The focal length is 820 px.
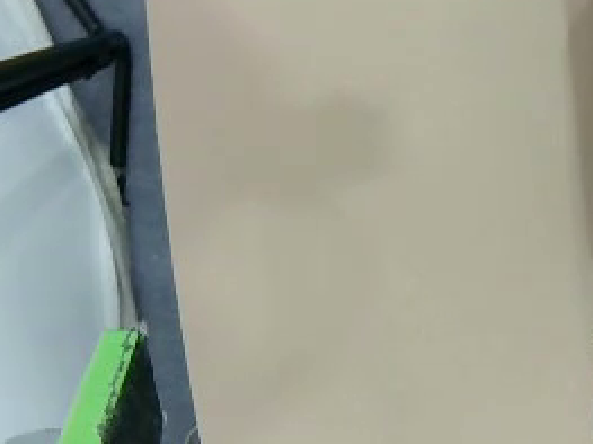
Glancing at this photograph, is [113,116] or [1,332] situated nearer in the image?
[1,332]

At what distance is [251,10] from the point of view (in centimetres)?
32.3

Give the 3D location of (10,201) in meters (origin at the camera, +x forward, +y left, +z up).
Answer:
(0.934, 0.340, 0.018)

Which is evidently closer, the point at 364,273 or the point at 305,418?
the point at 364,273

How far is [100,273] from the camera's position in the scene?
1074 millimetres

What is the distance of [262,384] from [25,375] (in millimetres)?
579

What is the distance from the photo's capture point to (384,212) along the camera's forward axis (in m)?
0.346

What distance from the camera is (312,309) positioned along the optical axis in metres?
0.363

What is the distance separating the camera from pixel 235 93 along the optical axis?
335 mm

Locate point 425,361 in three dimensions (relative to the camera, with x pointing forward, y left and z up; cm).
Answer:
(36.7, -5.7, -6.4)

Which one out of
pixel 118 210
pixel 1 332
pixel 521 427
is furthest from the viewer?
pixel 118 210

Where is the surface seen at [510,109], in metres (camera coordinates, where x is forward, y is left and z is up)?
(0.326, -0.088, 0.046)

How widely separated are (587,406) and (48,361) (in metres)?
0.698

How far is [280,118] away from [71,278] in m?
0.737

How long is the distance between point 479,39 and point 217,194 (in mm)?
128

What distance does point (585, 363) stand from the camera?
0.362 m

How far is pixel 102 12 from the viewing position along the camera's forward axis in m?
1.121

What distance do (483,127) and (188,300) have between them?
152 millimetres

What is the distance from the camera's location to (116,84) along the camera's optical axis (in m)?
1.099

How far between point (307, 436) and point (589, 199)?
0.565ft

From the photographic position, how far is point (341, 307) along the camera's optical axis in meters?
0.362

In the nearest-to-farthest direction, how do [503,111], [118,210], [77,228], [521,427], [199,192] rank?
[503,111] < [199,192] < [521,427] < [77,228] < [118,210]

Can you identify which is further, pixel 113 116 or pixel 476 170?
pixel 113 116
